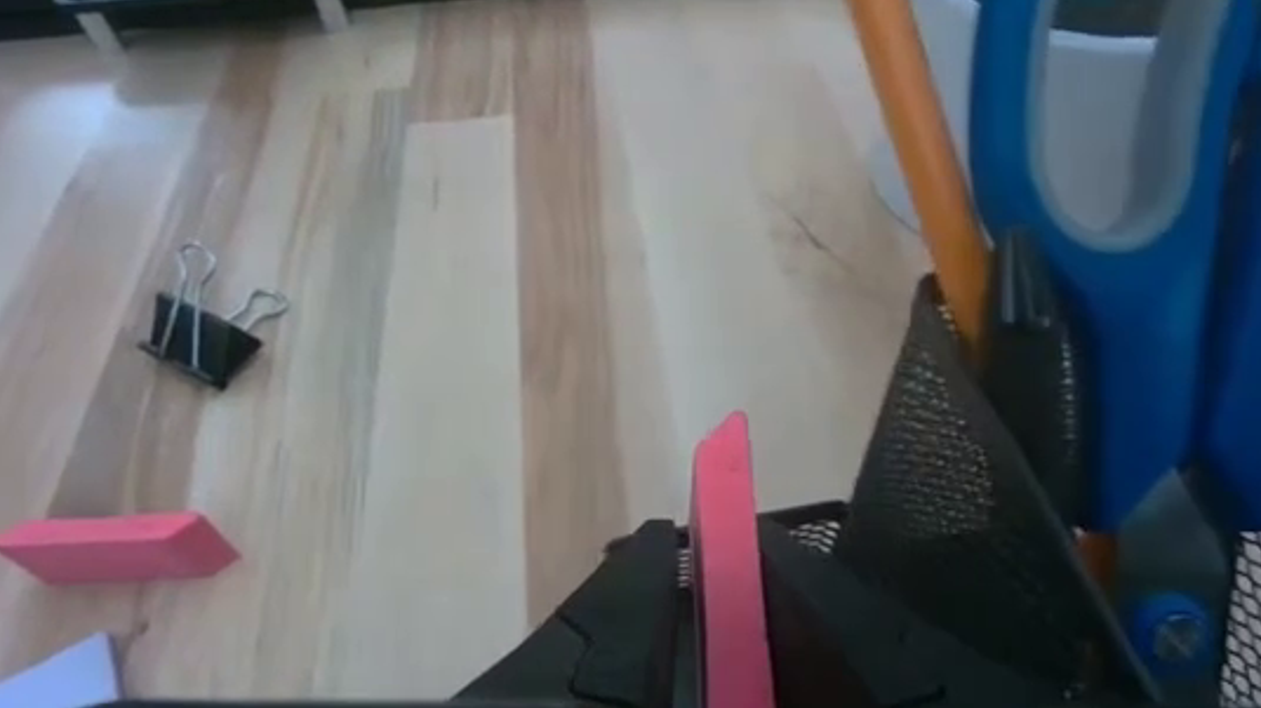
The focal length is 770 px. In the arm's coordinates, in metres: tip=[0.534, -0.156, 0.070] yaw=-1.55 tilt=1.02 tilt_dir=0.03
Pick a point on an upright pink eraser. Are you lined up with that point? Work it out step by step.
Upright pink eraser: pixel (723, 605)
Where the gripper would land if it went straight down: (711, 545)
Error right in the picture: about 0.000 m
Error up in the picture: about -0.014 m
Picture right, in the arm's axes = (cos(yaw), sin(yaw)) = (cos(-1.55), sin(-1.55)) = (0.021, -1.000)
Picture up, in the arm's axes = (-sin(yaw), cos(yaw)) = (1.000, 0.021)
Move = error right * picture right + error up * picture up = 0.000 * (0.021, -1.000) + (-0.014) * (1.000, 0.021) = (-0.014, 0.000) m
New position = tip + move = (0.534, -0.156) + (-0.014, 0.000) = (0.520, -0.156) m
Length of the move = sqrt((-0.014)^2 + 0.000^2) = 0.014 m
Lined up (within 0.02 m)? 0.014 < 0.02, so yes
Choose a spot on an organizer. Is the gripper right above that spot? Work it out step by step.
Organizer: pixel (989, 542)
Where the gripper would land if it went straight down: (711, 545)
Error right in the picture: about 0.037 m
Error up in the picture: about -0.003 m
Picture right, in the arm's axes = (cos(yaw), sin(yaw)) = (cos(-1.55), sin(-1.55)) = (0.021, -1.000)
Picture up, in the arm's axes = (-sin(yaw), cos(yaw)) = (1.000, 0.021)
Move = error right * picture right + error up * picture up = 0.037 * (0.021, -1.000) + (-0.003) * (1.000, 0.021) = (-0.002, -0.037) m
New position = tip + move = (0.534, -0.156) + (-0.002, -0.037) = (0.532, -0.193) m
Length of the move = sqrt((-0.002)^2 + (-0.037)^2) = 0.037 m
Lined up (within 0.02 m)? 0.037 >= 0.02, so no
